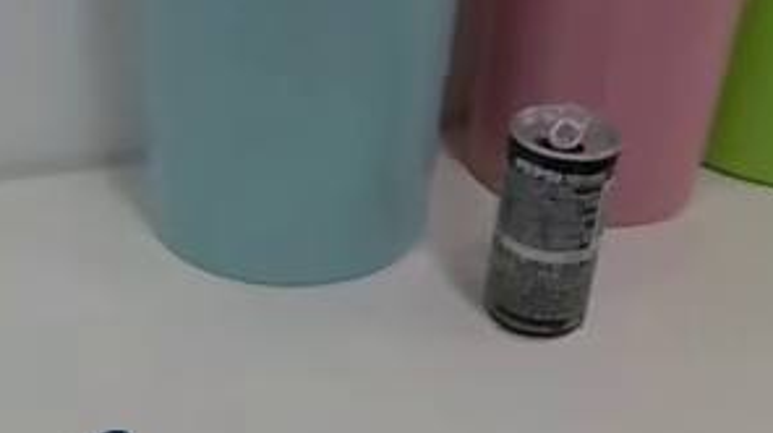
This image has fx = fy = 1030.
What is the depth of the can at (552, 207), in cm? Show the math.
Real span ≈ 11.3 cm
Edge pixels: (531, 337), (570, 106)
Span in the image = √((570 − 531)² + (337 − 106)²) = 234 px
Depth = focal length × real span ÷ span in the image = 1030 × 11.3 ÷ 234 = 49.7 cm
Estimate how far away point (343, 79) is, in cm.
46.3
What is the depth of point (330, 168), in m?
0.48
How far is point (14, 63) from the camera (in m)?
0.54
